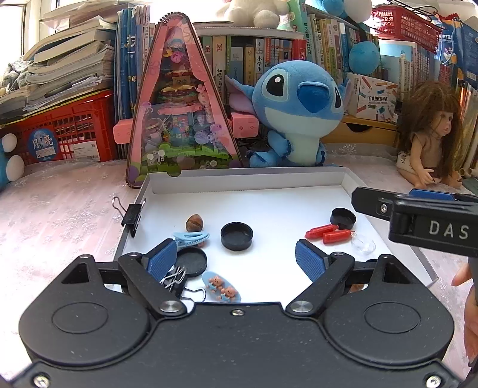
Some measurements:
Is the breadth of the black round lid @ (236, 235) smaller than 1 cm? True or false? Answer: false
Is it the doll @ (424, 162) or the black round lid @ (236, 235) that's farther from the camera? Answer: doll
